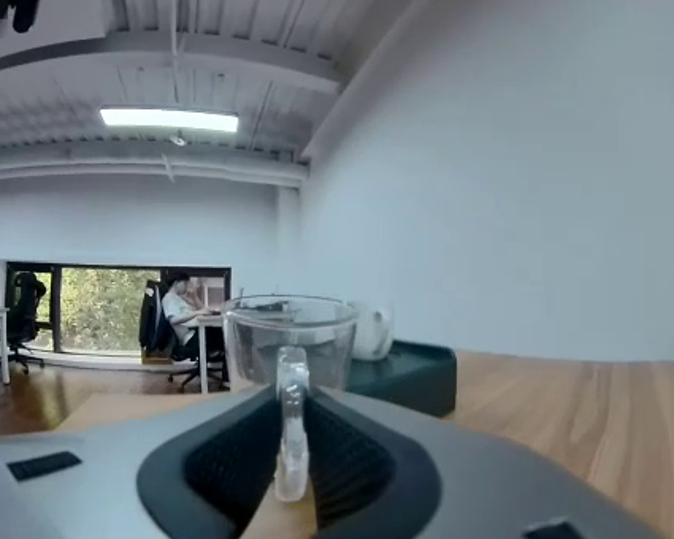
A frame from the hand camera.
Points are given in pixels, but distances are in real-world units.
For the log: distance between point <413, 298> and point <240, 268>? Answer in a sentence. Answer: They're about 8.3ft apart.
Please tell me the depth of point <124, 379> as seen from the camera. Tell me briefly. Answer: Approximately 6.2ft.
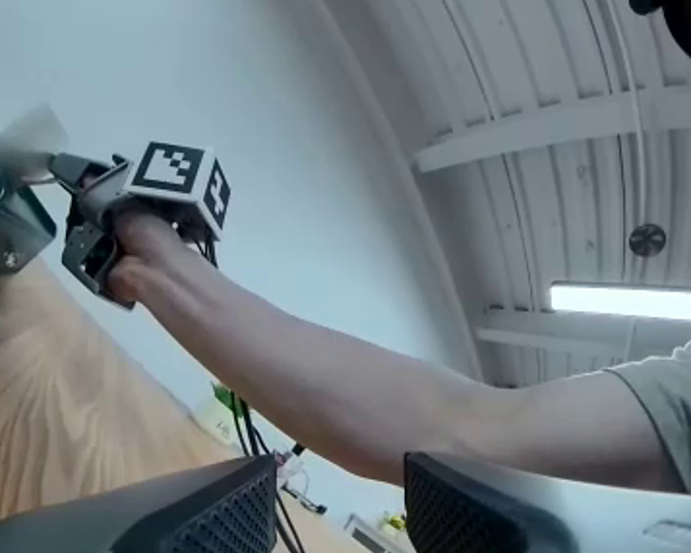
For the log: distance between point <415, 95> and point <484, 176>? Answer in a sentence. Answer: They're about 2.6ft apart.
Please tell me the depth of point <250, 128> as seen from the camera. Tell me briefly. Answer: Approximately 4.4ft.
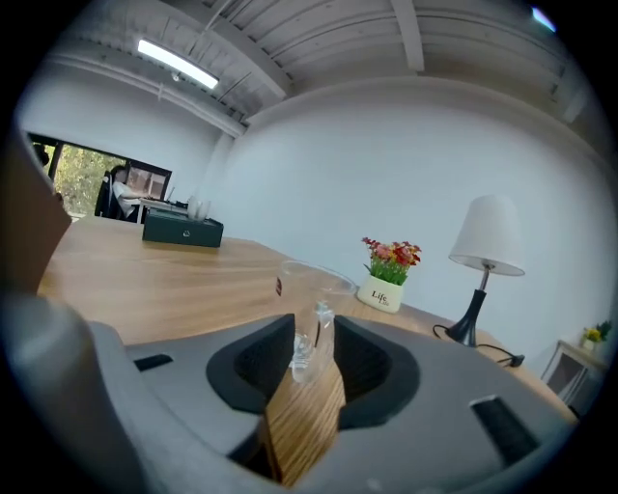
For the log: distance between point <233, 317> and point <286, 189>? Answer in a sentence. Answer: They're about 5.0ft apart.
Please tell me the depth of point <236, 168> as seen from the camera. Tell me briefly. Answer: Approximately 7.3ft.
